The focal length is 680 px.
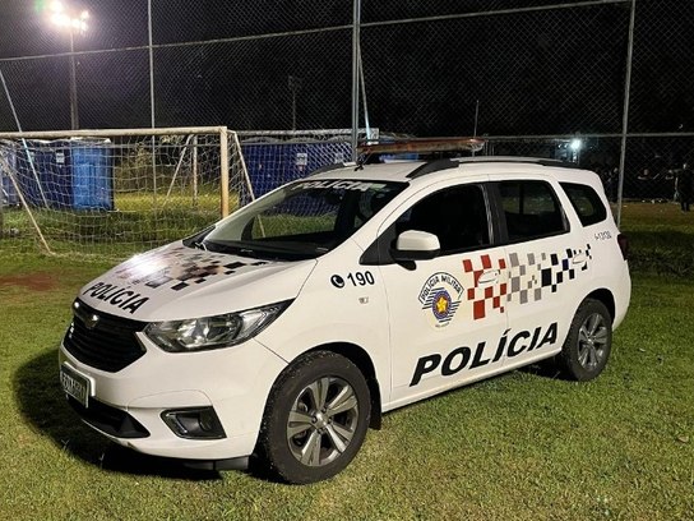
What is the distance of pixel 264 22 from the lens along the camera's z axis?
14.8 m

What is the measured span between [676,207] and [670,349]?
17.2 metres

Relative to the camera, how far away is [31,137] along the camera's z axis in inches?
411

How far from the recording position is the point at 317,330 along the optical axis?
11.0 ft

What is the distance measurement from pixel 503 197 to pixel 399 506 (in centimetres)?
215

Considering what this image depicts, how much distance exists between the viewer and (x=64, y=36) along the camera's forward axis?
71.4ft

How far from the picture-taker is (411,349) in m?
3.77

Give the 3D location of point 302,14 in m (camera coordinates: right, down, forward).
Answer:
(-1.16, -6.48, 17.95)

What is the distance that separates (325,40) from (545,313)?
1295cm

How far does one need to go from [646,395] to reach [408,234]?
2.35 metres

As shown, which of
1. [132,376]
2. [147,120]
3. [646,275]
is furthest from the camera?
[147,120]

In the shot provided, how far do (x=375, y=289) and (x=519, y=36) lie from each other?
1938 centimetres

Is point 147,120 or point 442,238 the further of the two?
point 147,120

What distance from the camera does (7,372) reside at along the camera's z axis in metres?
5.16

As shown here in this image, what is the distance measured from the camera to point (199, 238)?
4.53 meters

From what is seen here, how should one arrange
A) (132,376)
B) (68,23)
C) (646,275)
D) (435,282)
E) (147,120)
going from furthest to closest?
1. (147,120)
2. (68,23)
3. (646,275)
4. (435,282)
5. (132,376)

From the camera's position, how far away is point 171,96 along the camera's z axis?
20.9m

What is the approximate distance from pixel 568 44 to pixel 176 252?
23.1 metres

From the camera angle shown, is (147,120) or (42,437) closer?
(42,437)

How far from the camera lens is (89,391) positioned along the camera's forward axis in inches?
133

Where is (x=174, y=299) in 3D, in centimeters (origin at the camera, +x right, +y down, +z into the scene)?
(-84, 19, 330)

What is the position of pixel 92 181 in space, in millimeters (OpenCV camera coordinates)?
(-6014, -1854, 15972)

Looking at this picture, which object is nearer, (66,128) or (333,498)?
(333,498)
